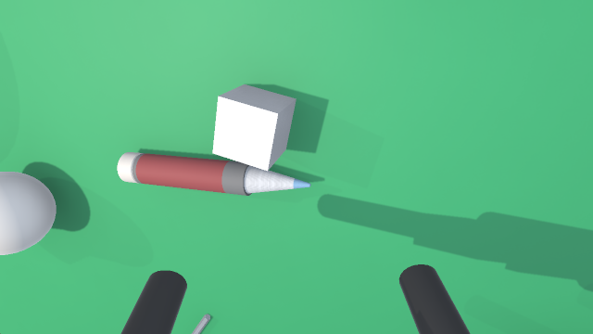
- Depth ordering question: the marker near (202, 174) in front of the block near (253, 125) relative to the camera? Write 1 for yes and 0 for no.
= 0
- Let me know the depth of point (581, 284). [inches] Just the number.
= 6.2
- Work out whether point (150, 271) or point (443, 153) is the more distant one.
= point (150, 271)
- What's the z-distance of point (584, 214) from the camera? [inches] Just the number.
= 5.7
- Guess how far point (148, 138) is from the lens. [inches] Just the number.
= 7.6
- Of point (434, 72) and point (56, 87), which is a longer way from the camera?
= point (56, 87)
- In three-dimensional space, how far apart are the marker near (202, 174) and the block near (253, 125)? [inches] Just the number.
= 1.9
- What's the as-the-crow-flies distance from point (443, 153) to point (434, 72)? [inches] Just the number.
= 1.4
